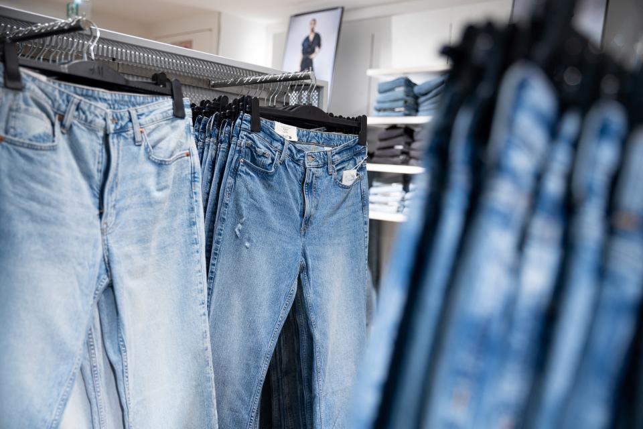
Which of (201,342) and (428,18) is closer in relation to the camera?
(201,342)

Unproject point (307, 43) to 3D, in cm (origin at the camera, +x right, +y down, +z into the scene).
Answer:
(-12, -137, 378)

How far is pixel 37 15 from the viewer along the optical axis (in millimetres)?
1082

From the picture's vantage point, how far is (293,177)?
124 cm

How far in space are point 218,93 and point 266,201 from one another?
24.2 inches

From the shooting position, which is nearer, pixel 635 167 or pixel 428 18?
pixel 635 167

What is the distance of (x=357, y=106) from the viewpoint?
3.58 metres

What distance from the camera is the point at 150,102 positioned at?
993 mm

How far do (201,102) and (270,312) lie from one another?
64 centimetres

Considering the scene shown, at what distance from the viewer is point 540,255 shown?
37 centimetres

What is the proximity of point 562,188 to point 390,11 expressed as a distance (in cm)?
344

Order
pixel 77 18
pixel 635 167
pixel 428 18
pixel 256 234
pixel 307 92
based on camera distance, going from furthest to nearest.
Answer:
pixel 428 18, pixel 307 92, pixel 256 234, pixel 77 18, pixel 635 167

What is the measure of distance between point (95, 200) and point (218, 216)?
0.32 m

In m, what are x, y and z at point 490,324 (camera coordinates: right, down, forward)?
(0.13, 0.09, 0.37)

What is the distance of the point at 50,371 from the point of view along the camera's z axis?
2.91ft

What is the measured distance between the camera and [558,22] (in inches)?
15.2

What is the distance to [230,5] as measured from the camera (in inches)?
161

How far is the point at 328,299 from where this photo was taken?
134cm

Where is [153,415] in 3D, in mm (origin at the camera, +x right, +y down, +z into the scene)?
(-371, 442, 1036)

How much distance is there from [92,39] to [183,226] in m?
0.52

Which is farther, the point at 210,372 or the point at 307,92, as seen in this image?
the point at 307,92

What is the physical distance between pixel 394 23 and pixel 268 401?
2.84m

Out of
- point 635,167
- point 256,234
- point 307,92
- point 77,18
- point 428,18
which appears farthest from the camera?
point 428,18
